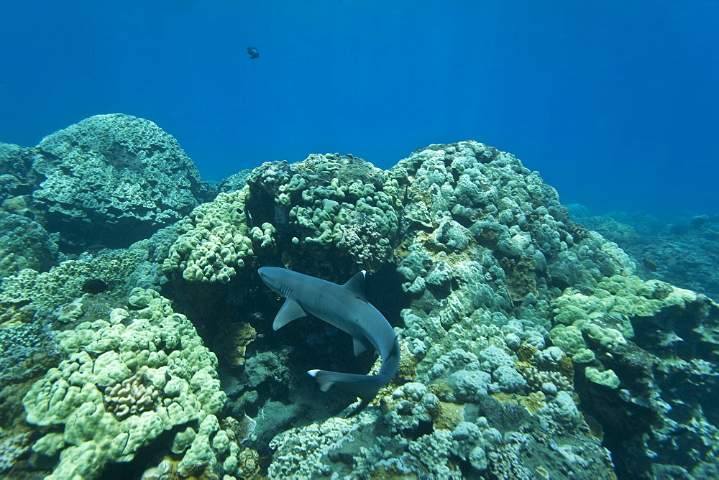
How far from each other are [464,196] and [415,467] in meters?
6.02

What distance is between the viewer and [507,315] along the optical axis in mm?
6375

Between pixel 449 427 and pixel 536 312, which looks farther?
pixel 536 312

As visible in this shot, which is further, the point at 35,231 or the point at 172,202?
the point at 172,202

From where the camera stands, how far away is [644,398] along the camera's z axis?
4660 mm

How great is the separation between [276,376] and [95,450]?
2.52m

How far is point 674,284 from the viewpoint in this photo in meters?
14.2

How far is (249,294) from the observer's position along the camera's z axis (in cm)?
568

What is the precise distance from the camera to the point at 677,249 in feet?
58.3

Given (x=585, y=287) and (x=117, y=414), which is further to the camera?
(x=585, y=287)

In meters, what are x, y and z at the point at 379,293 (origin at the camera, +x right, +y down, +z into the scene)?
(0.42, 1.11, 6.43)

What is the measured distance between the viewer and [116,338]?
382 cm

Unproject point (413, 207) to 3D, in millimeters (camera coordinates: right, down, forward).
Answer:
(1274, -768, 7293)

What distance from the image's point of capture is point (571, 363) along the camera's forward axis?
5.29m

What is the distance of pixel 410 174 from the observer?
344 inches

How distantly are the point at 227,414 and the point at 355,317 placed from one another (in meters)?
2.68

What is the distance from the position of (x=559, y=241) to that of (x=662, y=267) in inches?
523

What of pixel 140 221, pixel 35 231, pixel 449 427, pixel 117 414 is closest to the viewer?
pixel 117 414

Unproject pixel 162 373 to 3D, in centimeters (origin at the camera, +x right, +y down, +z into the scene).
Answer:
(-240, 163, 379)

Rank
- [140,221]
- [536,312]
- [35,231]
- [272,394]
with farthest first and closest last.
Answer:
1. [140,221]
2. [35,231]
3. [536,312]
4. [272,394]

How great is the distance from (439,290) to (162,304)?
191 inches

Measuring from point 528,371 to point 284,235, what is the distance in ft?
15.7

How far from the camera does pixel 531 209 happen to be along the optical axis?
8.59 m
